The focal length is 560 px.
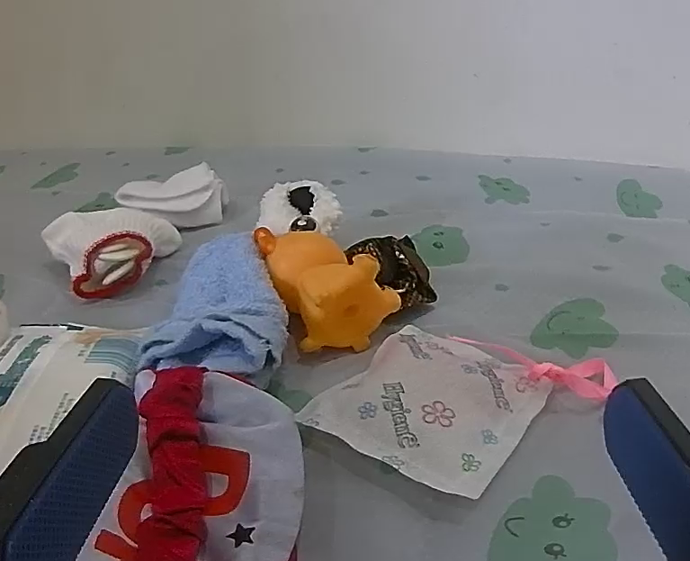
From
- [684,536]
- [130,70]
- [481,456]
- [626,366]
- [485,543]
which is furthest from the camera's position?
[130,70]

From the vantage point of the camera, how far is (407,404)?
221 millimetres

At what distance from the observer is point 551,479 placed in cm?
19.4

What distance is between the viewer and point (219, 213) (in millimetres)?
413

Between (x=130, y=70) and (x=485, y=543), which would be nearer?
(x=485, y=543)

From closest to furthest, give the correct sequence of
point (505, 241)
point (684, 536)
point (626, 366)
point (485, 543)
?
point (684, 536) < point (485, 543) < point (626, 366) < point (505, 241)

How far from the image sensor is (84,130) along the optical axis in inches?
24.58

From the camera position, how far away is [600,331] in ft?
0.901

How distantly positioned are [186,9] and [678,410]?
564 millimetres

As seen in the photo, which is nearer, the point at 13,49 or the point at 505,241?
the point at 505,241

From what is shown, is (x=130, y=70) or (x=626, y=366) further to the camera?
(x=130, y=70)

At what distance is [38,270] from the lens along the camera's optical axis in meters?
0.356

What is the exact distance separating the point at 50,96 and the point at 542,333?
0.643 metres

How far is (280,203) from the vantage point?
33.6cm

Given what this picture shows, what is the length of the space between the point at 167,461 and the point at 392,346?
0.126m

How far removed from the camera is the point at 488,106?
0.507 metres

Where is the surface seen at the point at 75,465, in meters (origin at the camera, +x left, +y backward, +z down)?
(0.046, -0.083, 0.032)

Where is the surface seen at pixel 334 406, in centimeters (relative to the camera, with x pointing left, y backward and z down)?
(0.5, -22.0, 5.1)

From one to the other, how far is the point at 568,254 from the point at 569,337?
9.7 cm

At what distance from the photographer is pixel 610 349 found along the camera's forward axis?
26.0 cm

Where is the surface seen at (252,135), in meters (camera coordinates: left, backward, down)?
(0.101, -0.578, -0.155)

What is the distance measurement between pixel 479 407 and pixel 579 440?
45 mm

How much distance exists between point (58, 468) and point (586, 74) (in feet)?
1.729
